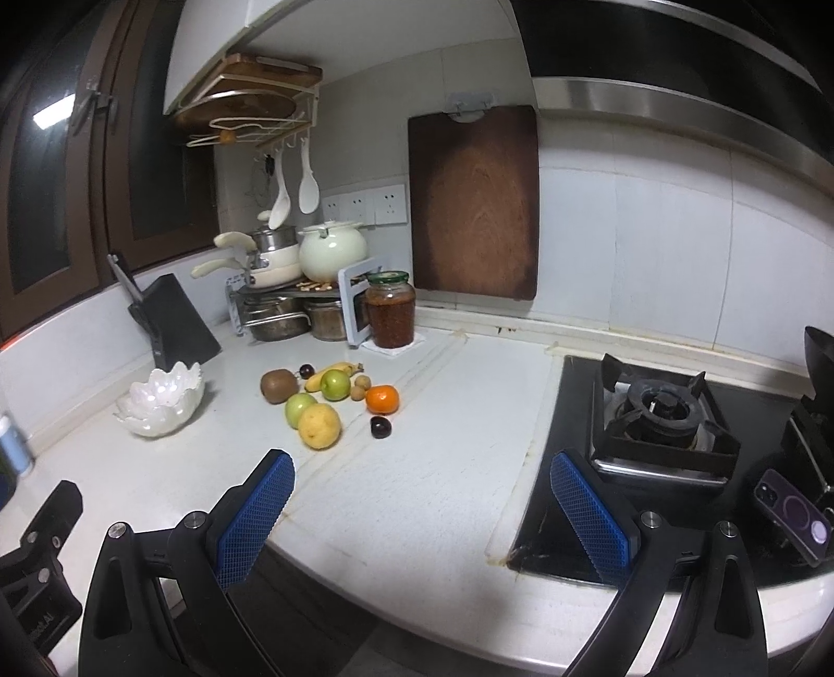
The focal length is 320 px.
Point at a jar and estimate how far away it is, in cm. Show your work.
Location: (389, 297)
Opposite edges: (390, 271), (390, 348)
Span in the image = 348 - 271 = 77 px
True span ≈ 15.3 cm
Distance = focal length * true span / span in the image = 320 * 15.3 / 77 = 63.6 cm
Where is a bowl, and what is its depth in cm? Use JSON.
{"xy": [169, 408], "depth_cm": 37.9}
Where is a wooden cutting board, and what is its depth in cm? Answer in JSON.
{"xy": [473, 175], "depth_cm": 54.0}
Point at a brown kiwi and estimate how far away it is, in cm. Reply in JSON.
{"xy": [279, 384], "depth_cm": 47.4}
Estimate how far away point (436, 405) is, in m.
0.466
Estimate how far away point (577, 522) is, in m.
0.082
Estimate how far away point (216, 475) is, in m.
0.336
